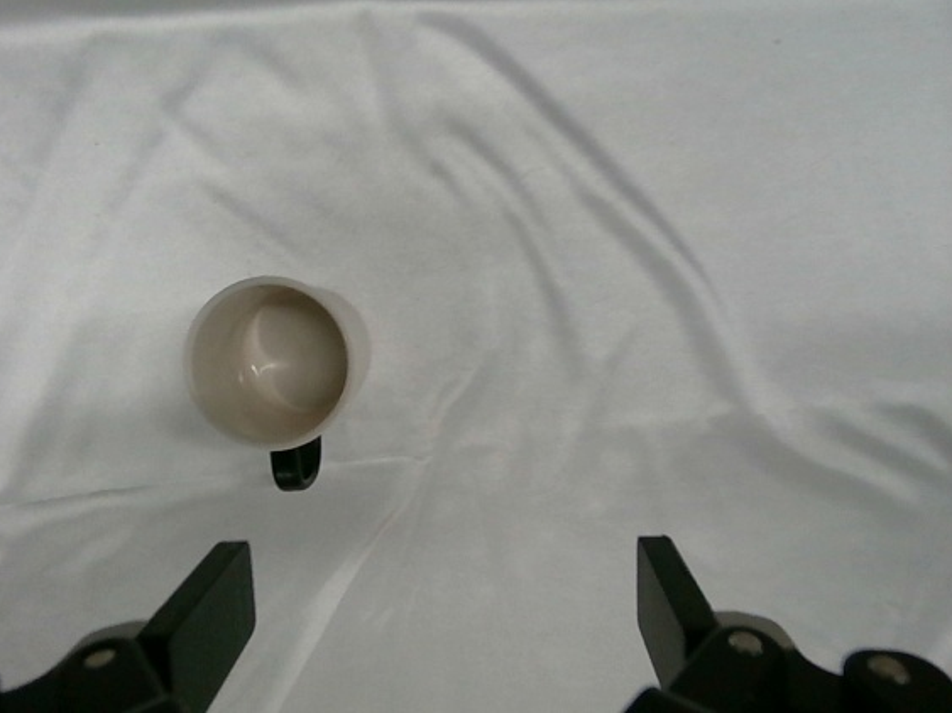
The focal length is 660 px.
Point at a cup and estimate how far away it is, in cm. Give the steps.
Pixel: (278, 348)
Opposite edges: (235, 439), (309, 287)
Apparent size = √((309 - 235)² + (439 - 287)²) = 169 px
True size ≈ 10.7 cm
Depth = focal length · true size / apparent size = 660 · 10.7 / 169 = 41.8 cm
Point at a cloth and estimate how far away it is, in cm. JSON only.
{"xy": [650, 196], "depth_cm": 44.3}
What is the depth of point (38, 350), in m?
0.437
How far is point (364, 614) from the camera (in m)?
0.442
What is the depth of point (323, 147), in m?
0.438
